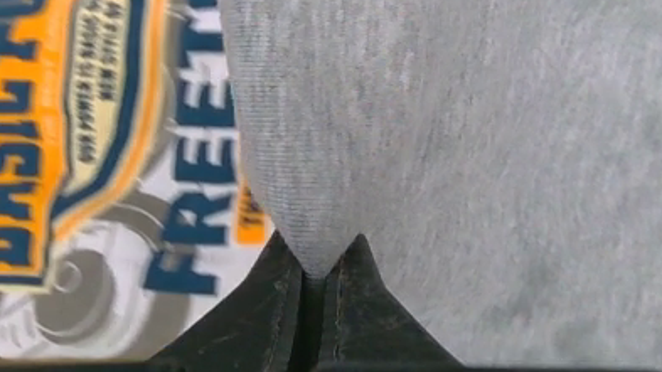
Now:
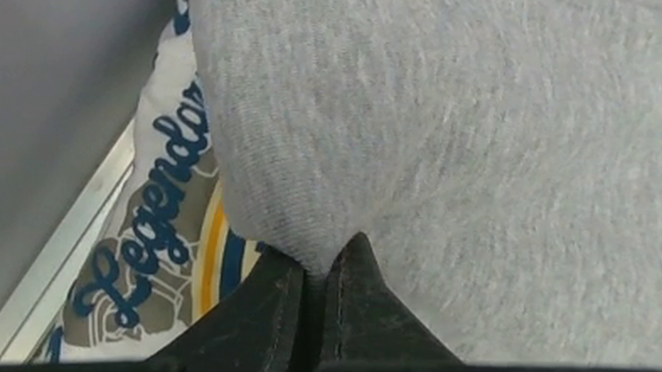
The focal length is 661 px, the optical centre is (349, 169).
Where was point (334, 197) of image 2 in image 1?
moved
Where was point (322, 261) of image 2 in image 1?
on the gripper
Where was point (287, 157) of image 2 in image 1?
moved
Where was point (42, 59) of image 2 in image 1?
out of view
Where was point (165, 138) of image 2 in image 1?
out of view
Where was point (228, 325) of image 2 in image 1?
on the gripper
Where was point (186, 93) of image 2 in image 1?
out of view
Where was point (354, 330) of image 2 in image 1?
on the gripper
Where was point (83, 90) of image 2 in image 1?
out of view
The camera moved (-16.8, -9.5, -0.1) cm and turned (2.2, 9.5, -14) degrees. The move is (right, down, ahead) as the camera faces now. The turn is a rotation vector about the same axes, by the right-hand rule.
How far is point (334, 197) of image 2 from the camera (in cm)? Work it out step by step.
Same point in image 1: it moved, so can't triangulate
Estimated depth ≈ 13.3 cm
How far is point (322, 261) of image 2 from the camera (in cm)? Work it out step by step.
Same point in image 1: it moves with the camera, so can't triangulate
Estimated depth ≈ 11.6 cm
